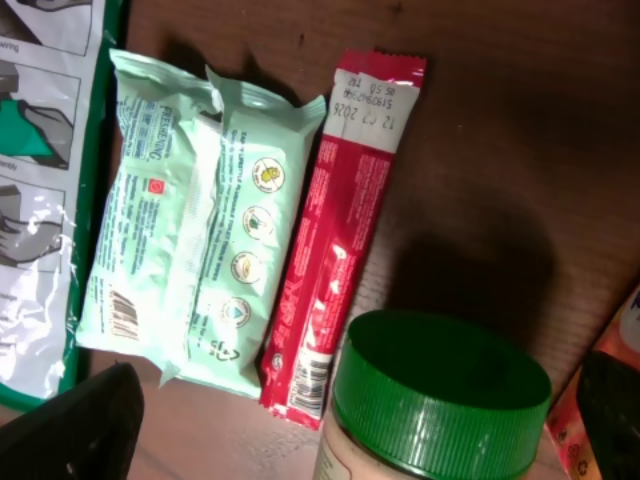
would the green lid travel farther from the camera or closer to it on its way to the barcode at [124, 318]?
farther
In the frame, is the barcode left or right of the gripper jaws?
left
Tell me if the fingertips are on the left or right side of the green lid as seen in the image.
left
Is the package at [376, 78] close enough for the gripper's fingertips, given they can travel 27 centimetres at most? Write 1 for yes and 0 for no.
1
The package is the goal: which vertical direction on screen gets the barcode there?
up
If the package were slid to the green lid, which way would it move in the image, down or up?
down
